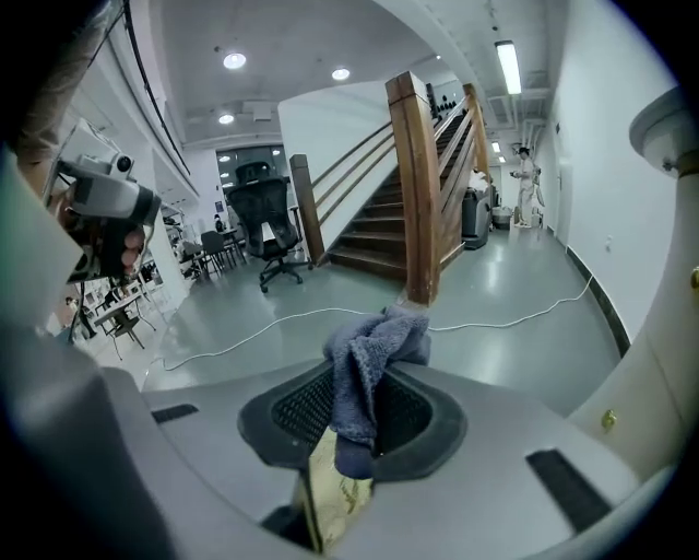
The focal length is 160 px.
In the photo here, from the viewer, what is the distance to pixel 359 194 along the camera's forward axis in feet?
7.15

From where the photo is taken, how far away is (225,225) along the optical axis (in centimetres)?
532.3

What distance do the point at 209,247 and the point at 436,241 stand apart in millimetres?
3547

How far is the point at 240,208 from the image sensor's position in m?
1.21

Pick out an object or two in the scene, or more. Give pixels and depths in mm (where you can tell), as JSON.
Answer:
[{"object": "seat", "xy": [273, 247], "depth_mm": 1414}, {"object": "cloth", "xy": [366, 377]}, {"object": "wooden staircase", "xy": [421, 186], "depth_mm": 713}]

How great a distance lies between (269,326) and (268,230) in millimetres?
834

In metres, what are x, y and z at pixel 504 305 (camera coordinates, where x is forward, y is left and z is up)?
(0.799, -0.924, -0.159)

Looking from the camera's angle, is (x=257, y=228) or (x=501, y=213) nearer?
(x=257, y=228)

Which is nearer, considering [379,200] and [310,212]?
[310,212]

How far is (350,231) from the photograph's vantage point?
2.13 metres

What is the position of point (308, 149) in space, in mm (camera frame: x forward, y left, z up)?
(1642, 514, 1539)

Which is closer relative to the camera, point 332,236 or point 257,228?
point 257,228

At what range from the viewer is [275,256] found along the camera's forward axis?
1.48 metres

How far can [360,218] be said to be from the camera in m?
2.13

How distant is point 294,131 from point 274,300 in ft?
6.21

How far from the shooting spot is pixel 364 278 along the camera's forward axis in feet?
4.89

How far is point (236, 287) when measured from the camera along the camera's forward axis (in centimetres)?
187.8

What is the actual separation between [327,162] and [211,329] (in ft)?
7.11
